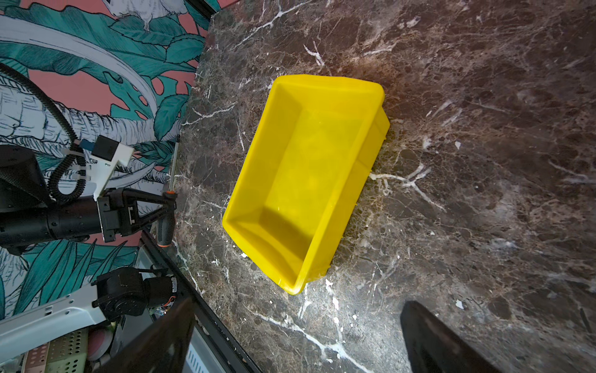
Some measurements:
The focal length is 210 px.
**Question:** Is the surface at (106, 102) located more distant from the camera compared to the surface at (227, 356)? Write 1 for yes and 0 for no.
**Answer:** 1

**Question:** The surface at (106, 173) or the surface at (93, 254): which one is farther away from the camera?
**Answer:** surface at (93, 254)

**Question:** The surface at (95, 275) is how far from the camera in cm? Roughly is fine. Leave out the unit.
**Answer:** 66

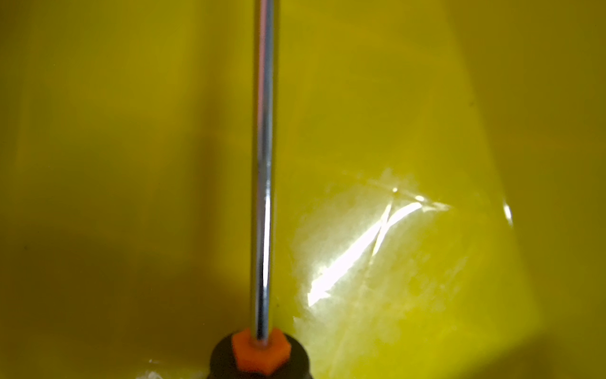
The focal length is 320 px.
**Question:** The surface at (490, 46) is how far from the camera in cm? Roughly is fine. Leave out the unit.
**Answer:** 8

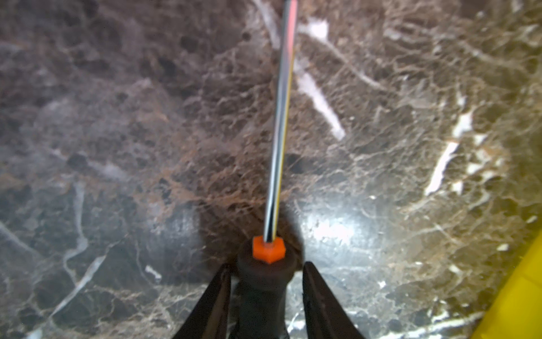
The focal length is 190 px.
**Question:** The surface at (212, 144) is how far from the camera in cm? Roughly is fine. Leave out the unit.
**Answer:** 8

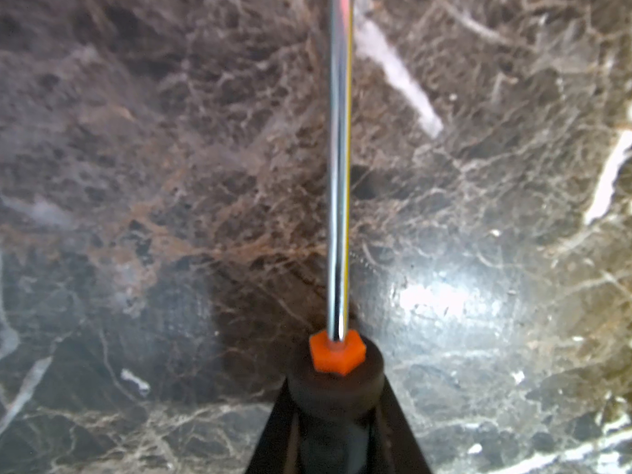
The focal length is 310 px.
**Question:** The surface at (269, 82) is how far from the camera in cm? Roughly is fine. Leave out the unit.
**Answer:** 7

